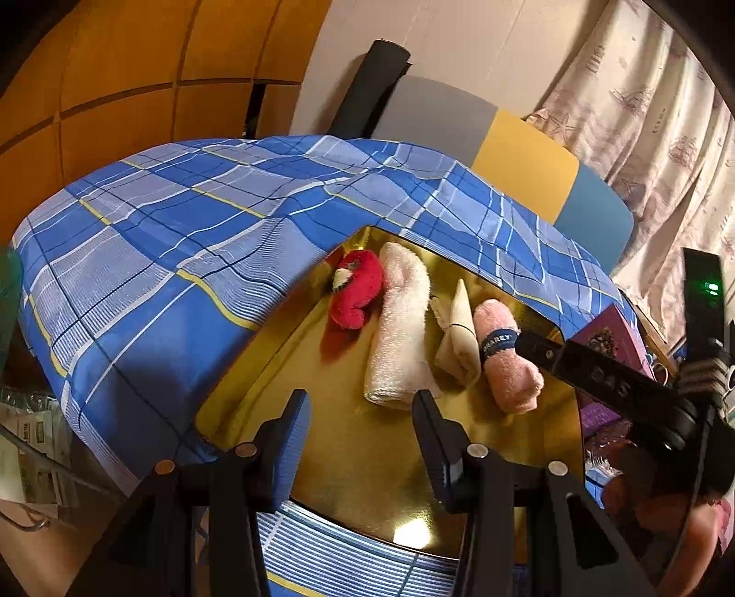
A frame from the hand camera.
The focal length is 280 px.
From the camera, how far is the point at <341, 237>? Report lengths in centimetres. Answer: 36.8 centimetres
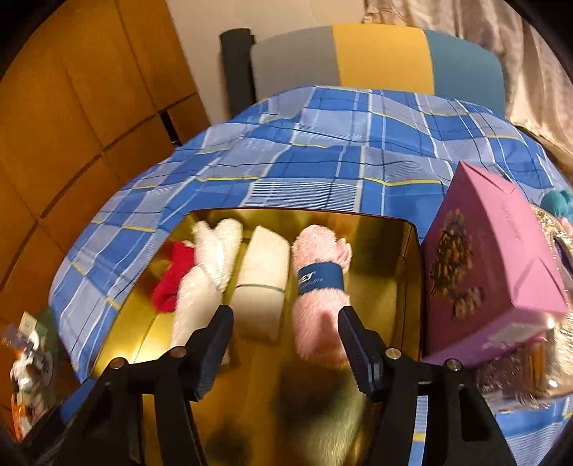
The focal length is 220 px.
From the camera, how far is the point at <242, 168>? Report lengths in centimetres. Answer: 42.7 centimetres
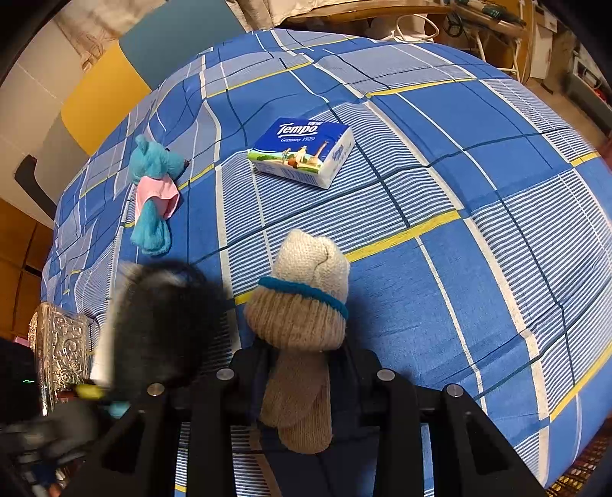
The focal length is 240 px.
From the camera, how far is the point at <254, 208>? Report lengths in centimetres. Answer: 18.9 centimetres
